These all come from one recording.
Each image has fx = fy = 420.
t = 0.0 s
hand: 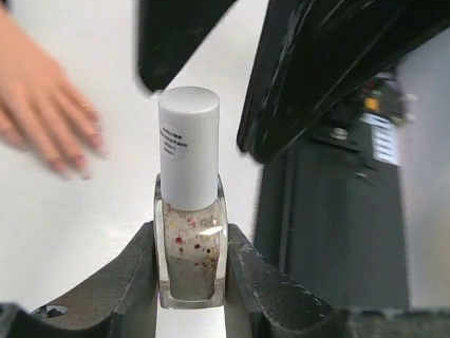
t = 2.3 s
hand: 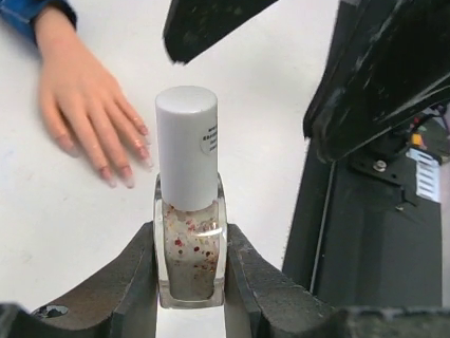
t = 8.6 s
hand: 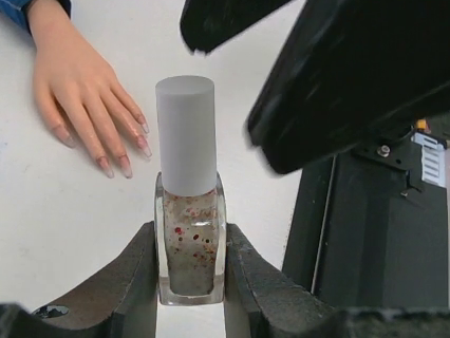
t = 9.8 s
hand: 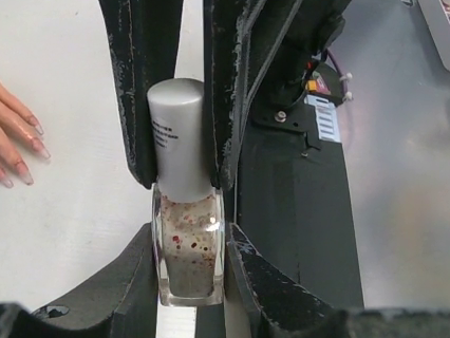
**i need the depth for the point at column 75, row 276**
About 35.1 cm

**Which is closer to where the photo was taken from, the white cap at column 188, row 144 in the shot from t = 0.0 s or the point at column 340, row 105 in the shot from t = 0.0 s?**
The white cap at column 188, row 144 in the shot from t = 0.0 s

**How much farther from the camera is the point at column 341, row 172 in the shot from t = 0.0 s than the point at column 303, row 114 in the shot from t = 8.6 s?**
41.1 cm

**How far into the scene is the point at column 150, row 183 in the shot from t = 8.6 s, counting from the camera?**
About 41.6 cm

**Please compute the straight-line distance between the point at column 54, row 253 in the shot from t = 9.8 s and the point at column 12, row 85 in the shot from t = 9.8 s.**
About 20.2 cm

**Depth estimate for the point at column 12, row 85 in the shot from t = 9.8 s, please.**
About 43.7 cm

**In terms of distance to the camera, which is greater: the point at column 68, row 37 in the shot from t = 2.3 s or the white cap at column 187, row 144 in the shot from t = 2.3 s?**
The point at column 68, row 37 in the shot from t = 2.3 s

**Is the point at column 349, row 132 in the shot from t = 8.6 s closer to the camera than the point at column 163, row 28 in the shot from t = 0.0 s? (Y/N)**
Y

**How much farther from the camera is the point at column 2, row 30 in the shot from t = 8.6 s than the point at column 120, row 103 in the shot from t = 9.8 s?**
37.0 cm

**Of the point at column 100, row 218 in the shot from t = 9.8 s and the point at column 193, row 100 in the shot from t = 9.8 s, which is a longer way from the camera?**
The point at column 100, row 218 in the shot from t = 9.8 s

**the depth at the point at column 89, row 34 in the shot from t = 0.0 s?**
About 49.2 cm

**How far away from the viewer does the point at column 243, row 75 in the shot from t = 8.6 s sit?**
About 52.5 cm

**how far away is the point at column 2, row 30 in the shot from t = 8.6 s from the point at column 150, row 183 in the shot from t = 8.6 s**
About 26.6 cm

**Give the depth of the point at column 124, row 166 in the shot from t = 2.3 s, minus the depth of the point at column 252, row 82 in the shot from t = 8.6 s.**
-10.5 cm

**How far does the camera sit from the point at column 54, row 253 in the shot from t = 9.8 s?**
About 35.6 cm

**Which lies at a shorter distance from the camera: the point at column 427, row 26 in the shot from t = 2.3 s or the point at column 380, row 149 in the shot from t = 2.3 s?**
The point at column 427, row 26 in the shot from t = 2.3 s

